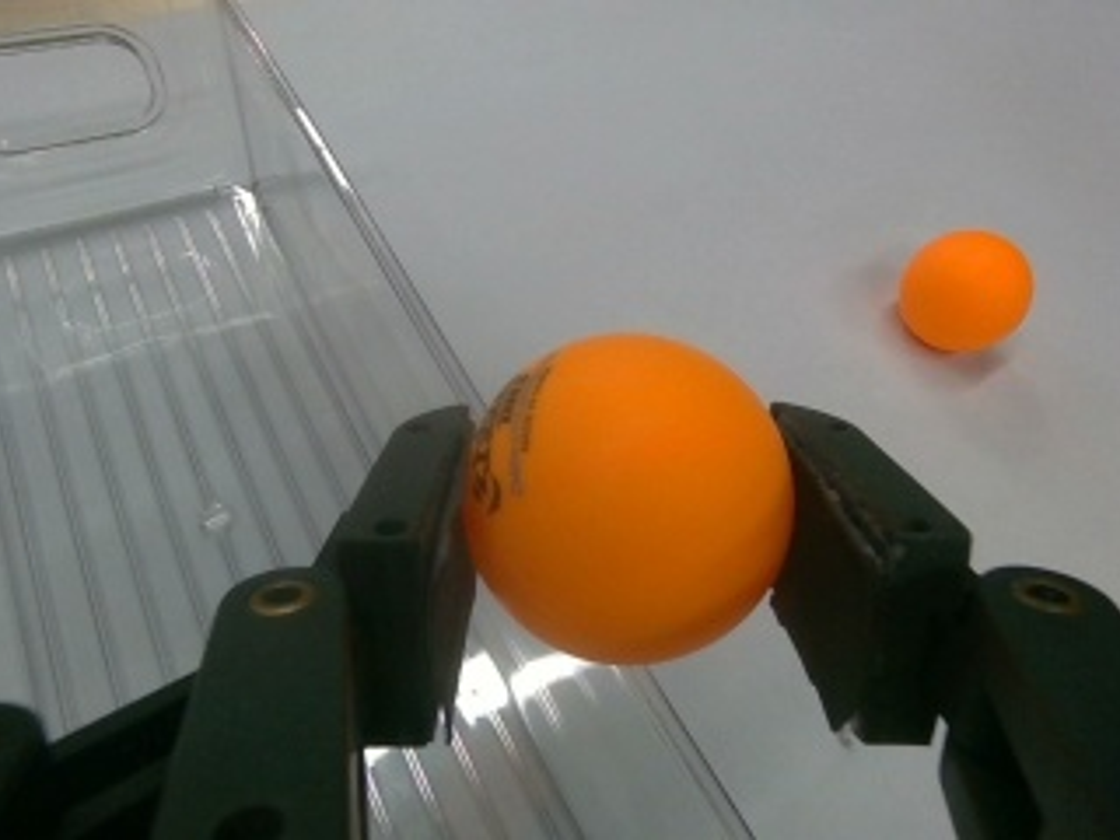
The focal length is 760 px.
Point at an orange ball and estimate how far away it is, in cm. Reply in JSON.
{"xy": [964, 285], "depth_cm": 23.8}
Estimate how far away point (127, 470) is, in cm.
19.7
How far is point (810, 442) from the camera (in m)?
0.085
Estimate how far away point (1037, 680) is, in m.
0.056
